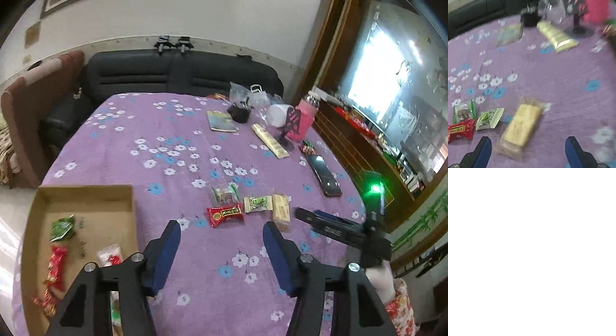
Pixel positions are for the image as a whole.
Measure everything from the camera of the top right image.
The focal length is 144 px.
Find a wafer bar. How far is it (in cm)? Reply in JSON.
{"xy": [521, 128], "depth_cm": 19.2}
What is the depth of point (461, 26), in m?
1.27
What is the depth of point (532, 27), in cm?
40.1
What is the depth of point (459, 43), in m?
0.53
